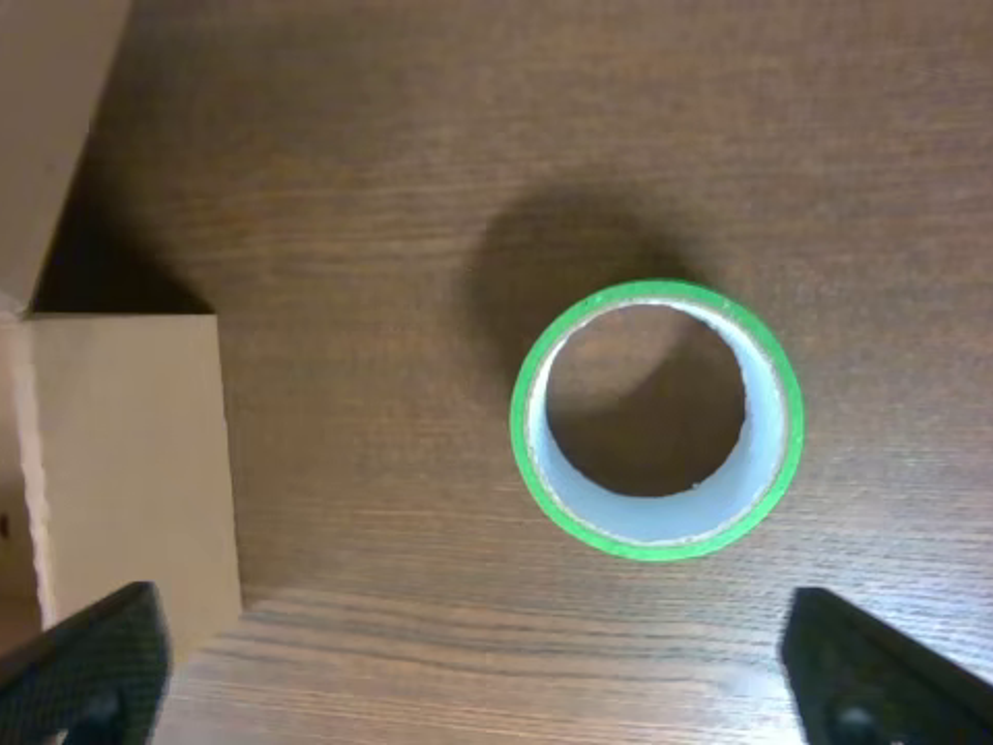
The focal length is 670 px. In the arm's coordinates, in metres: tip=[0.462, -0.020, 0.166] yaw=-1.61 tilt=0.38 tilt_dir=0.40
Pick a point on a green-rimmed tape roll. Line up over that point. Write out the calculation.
Green-rimmed tape roll: at (681, 526)
Going straight down, the gripper lands at: (552, 429)
Offset right in the picture ≈ 0.045 m
Offset up in the picture ≈ -0.029 m
Picture right, in the arm's axes = (cos(yaw), sin(yaw)) = (cos(-1.61), sin(-1.61)) = (-0.039, -0.999)
Picture up, in the arm's axes = (-sin(yaw), cos(yaw)) = (0.999, -0.039)
Move = offset right * picture right + offset up * picture up = 0.045 * (-0.039, -0.999) + (-0.029) * (0.999, -0.039) = (-0.031, -0.044) m
Goal = tip + move = (0.462, -0.020) + (-0.031, -0.044) = (0.431, -0.064) m
Distance to move = sqrt((-0.031)^2 + (-0.044)^2) = 0.054 m
Lined up before the move (within 0.02 m)? 0.054 >= 0.02, so no
